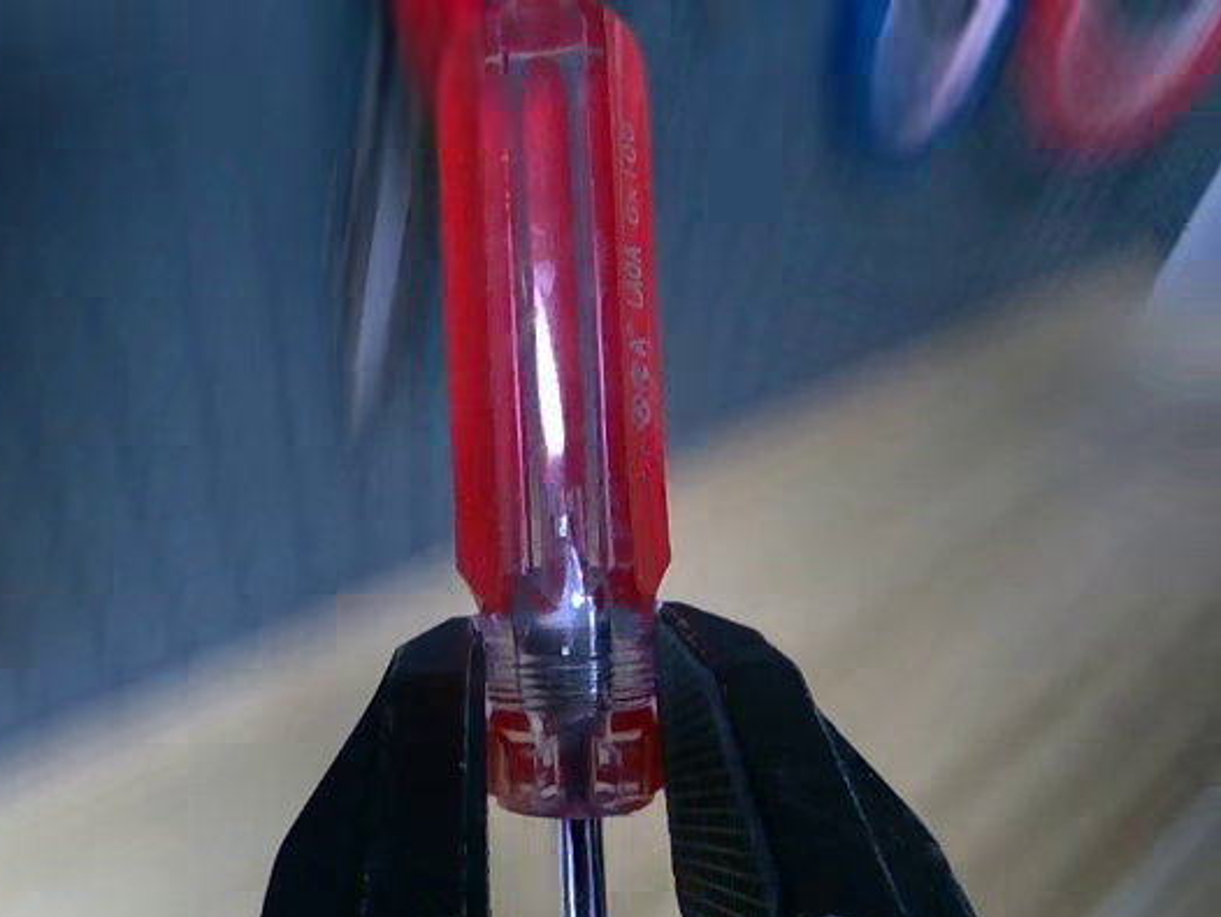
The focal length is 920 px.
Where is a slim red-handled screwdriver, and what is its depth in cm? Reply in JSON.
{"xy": [539, 105], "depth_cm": 9.8}
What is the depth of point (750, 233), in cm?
37.4
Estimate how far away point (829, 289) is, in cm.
42.9
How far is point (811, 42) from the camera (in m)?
0.332
